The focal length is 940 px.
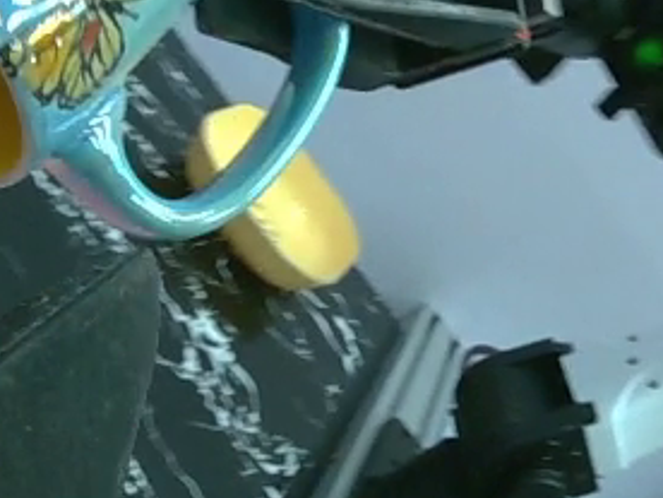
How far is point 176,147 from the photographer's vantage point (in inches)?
26.10

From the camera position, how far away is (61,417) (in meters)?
0.12

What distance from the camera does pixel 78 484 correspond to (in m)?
0.12

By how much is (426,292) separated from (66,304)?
75.1cm

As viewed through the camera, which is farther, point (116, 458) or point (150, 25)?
point (150, 25)

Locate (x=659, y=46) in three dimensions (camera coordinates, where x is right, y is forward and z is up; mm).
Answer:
(126, 345, 78)

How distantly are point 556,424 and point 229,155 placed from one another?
288 mm

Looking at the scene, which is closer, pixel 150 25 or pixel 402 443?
pixel 150 25

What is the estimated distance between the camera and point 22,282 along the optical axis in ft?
1.53

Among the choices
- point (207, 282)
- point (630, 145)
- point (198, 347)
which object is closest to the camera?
point (198, 347)

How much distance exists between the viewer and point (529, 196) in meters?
0.80

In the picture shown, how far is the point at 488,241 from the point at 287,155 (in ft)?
2.07

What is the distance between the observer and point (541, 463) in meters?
0.49

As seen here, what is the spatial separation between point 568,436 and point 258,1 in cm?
34.2

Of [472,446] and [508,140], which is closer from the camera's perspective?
[472,446]

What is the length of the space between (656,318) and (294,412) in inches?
15.63

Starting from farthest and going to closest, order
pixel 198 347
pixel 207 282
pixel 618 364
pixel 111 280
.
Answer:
pixel 207 282
pixel 198 347
pixel 618 364
pixel 111 280

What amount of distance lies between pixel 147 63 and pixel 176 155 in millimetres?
91

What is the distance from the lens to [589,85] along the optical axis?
754mm

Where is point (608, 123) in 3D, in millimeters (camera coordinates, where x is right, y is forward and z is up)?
(233, 762, 104)

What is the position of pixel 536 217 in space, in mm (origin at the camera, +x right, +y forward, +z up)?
(181, 810, 27)

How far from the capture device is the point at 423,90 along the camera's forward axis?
785 mm

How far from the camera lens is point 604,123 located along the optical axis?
76.3cm
